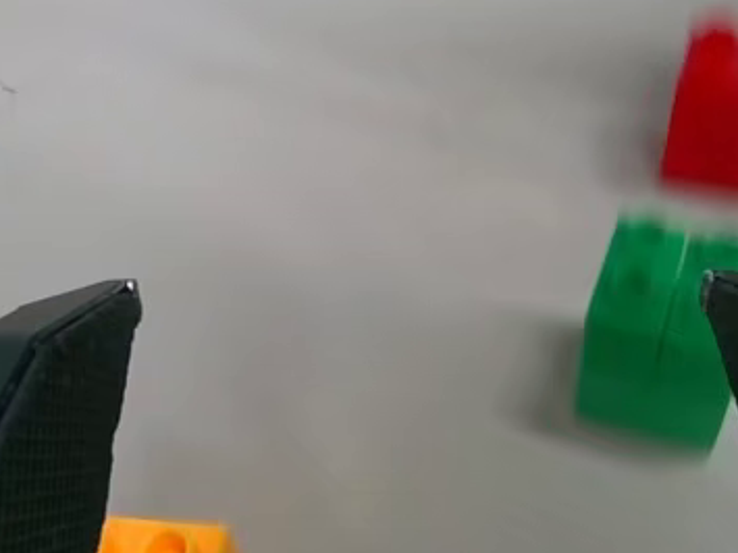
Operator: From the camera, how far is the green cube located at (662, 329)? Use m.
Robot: 0.165 m
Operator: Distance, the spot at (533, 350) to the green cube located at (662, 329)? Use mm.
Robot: 47 mm
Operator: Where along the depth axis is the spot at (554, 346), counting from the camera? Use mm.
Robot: 209 mm
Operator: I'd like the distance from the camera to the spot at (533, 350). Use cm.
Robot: 20.8 cm
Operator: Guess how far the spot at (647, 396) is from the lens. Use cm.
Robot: 17.5 cm
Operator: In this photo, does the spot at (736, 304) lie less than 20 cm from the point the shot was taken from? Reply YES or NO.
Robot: YES
